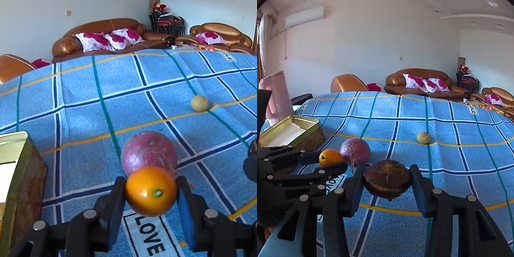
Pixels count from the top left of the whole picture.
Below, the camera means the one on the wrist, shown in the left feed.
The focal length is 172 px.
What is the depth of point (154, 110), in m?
0.262
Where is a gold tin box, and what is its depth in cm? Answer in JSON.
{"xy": [23, 171], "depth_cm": 12.3}
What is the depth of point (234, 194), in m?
0.151
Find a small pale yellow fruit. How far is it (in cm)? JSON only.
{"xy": [200, 103], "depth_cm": 25.6}
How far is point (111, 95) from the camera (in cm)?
27.3
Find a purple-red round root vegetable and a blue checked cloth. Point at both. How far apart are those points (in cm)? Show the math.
Purple-red round root vegetable: at (149, 152), depth ≈ 13.8 cm
Blue checked cloth: at (88, 126), depth ≈ 23.1 cm
Gap across the image ≈ 9.1 cm
Depth gap = 23.1 - 13.8 = 9.3 cm
Distance = sqrt(gap across the image^2 + depth gap^2) = sqrt(9.1^2 + 9.3^2) = 13.0 cm
